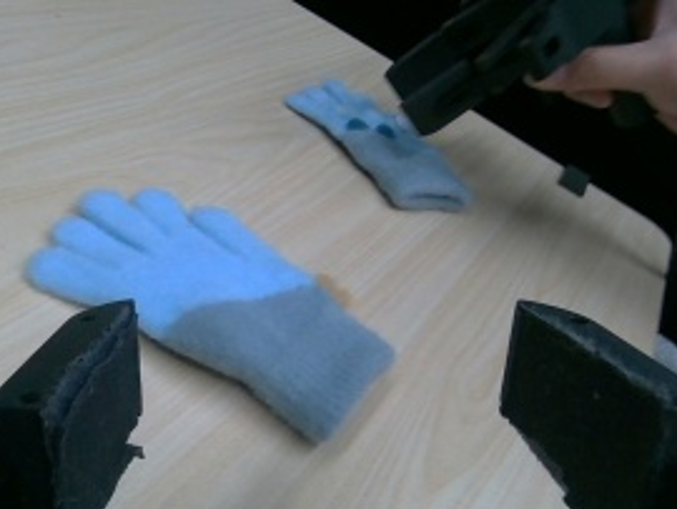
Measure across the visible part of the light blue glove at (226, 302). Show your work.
Physical size ~ 13.1 cm
Endpoints: (72, 216), (372, 383)
Size in the image = sqrt((372 - 72)**2 + (383 - 216)**2) = 343 px
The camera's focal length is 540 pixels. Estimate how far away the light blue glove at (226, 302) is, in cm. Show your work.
Distance from the camera = focal length * physical size / size in the image = 540 * 13.1 / 343 = 20.6 cm
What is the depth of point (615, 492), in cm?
7.4
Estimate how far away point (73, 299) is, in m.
0.189
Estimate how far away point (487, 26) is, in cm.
30.7
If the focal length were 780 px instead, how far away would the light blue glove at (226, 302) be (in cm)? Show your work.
Distance from the camera = focal length * physical size / size in the image = 780 * 13.1 / 343 = 29.8 cm
